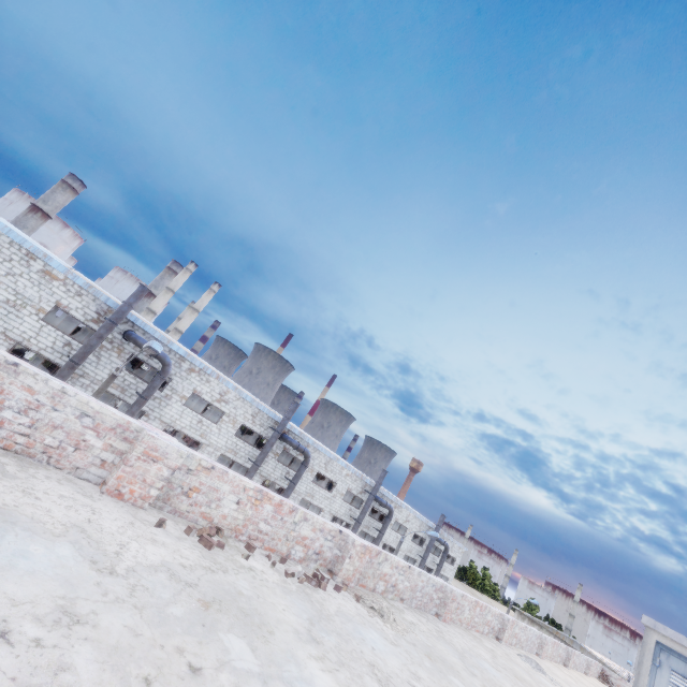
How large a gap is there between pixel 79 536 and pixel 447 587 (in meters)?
9.38

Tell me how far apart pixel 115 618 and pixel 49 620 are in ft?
1.44

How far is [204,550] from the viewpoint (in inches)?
168

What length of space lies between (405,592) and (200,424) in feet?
64.3

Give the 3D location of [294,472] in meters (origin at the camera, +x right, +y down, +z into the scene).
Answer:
(-4.16, 11.01, 29.23)

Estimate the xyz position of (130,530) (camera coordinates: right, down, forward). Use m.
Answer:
(-2.24, 1.97, 3.62)

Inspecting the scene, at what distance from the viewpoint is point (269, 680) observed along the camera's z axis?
2736 mm

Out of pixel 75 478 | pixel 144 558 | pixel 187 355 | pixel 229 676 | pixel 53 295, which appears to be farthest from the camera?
pixel 187 355

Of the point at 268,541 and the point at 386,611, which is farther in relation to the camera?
the point at 386,611

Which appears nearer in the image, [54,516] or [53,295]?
[54,516]

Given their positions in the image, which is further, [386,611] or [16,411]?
[386,611]

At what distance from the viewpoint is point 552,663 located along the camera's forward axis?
14.5 meters

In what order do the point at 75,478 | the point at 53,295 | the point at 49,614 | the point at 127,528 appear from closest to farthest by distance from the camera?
1. the point at 49,614
2. the point at 127,528
3. the point at 75,478
4. the point at 53,295

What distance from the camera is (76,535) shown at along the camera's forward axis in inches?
118

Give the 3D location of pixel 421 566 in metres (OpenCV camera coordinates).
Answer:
(9.04, 25.88, 39.91)

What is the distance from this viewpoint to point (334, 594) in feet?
18.8

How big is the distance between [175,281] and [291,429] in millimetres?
63846

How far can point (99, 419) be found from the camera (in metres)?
4.10

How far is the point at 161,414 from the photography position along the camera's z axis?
22.4m

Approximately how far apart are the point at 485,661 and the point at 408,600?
1964 millimetres

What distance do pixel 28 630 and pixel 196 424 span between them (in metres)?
23.9

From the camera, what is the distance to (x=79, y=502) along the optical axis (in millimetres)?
3531

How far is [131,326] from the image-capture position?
21.0m
